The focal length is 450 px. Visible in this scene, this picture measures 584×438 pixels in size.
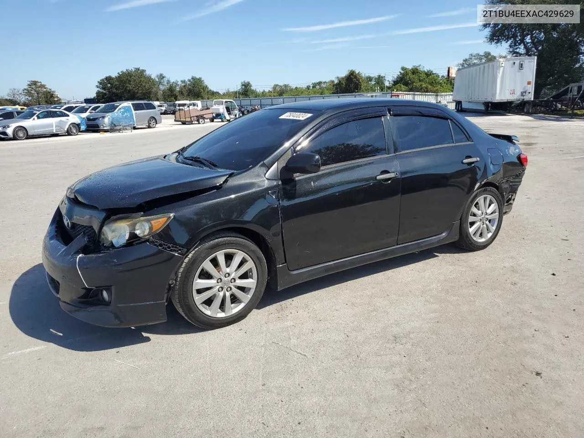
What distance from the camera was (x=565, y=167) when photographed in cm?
1009

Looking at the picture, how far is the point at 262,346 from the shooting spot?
130 inches

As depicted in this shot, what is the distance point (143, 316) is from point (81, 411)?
29.0 inches

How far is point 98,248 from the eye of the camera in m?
3.20

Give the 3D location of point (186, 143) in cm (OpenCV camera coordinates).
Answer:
(-404, -290, 1742)

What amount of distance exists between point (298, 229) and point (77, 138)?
22196 millimetres

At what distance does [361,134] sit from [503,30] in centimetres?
4926

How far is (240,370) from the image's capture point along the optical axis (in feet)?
9.92

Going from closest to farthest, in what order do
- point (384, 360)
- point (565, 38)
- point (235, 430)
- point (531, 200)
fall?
point (235, 430)
point (384, 360)
point (531, 200)
point (565, 38)

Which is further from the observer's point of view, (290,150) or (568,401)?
(290,150)

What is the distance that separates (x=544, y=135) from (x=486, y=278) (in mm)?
16117

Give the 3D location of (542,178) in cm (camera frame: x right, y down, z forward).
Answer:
(496, -80, 899)

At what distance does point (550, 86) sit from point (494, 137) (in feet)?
155

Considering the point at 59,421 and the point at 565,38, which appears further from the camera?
the point at 565,38

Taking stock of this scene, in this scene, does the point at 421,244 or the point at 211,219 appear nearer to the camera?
the point at 211,219

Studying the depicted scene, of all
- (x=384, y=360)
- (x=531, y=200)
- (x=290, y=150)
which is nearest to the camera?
(x=384, y=360)

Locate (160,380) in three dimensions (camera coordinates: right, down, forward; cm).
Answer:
(-85, 105, 293)

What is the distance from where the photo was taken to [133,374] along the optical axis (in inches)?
118

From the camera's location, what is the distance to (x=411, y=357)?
3131 mm

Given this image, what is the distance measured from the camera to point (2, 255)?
5191 mm

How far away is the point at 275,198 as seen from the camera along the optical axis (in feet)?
11.8

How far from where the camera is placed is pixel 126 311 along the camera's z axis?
10.4 feet

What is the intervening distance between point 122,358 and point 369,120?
9.48ft
